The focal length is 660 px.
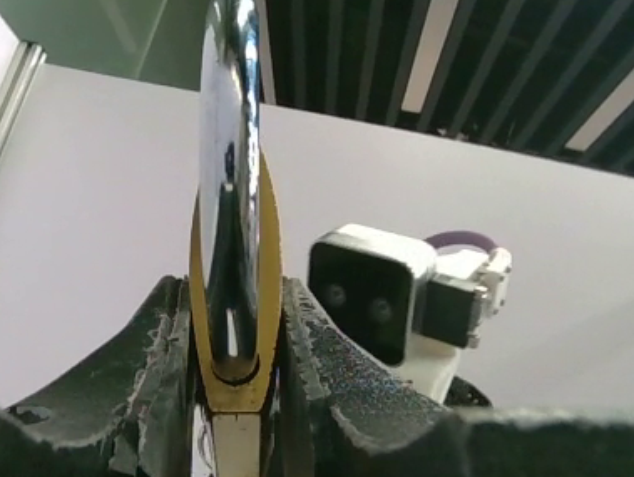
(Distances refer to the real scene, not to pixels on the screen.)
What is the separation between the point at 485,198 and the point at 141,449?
0.830 meters

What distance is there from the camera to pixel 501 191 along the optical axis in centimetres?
85.7

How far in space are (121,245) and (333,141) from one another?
31.0cm

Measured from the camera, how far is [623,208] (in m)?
0.853

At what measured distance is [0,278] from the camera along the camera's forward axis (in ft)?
2.656

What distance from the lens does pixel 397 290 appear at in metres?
0.234

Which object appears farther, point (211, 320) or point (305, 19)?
point (305, 19)

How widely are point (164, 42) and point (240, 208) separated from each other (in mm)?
1735

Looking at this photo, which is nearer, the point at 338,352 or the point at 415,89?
the point at 338,352

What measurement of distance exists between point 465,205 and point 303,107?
2.467 meters

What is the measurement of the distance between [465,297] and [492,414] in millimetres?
210

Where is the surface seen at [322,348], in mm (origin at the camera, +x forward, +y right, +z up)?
(100, 1, -16)

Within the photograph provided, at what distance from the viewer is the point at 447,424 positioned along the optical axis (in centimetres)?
3.7

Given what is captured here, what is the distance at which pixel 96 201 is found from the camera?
842mm

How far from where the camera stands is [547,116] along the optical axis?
2901 mm

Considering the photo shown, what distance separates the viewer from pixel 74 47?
1250 millimetres

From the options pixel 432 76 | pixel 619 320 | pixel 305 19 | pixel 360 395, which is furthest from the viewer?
pixel 432 76

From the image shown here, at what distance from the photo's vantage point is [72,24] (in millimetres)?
1222

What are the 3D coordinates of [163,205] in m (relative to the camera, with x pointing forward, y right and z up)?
(0.842, -0.202, 0.044)

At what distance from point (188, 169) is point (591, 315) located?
525mm

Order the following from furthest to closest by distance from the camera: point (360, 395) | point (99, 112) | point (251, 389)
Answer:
point (99, 112) → point (251, 389) → point (360, 395)

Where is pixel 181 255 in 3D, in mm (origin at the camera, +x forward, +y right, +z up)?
(824, -173, -21)

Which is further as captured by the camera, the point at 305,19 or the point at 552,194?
the point at 305,19
